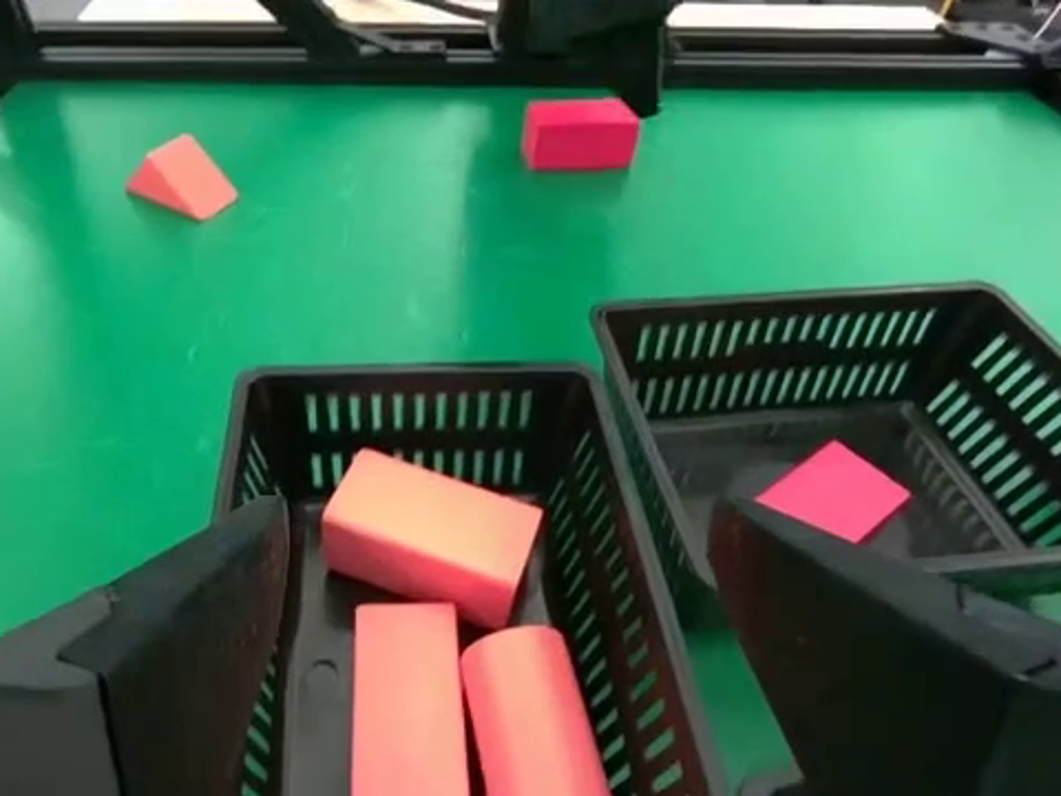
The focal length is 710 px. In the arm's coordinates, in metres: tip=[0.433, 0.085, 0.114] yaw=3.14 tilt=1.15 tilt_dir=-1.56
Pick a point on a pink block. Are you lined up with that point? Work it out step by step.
Pink block: pixel (832, 494)
Where the gripper would land if lowered vertically: (488, 743)
Error right in the picture ≈ 0.118 m
Error up in the picture ≈ 0.081 m
Picture right, in the arm's axes = (cos(yaw), sin(yaw)) = (cos(3.14), sin(3.14)) = (-1.000, 0.002)
Picture up, in the arm's axes = (-sin(yaw), cos(yaw)) = (-0.002, -1.000)
Move = error right × picture right + error up × picture up = 0.118 × (-1.000, 0.002) + 0.081 × (-0.002, -1.000) = (-0.118, -0.081) m
Target = tip + move = (0.433, 0.085) + (-0.118, -0.081) = (0.315, 0.004) m
Length of the move = √((-0.118)² + (-0.081)²) = 0.143 m
Lined up (within 0.02 m)? 0.143 ≥ 0.02, so no
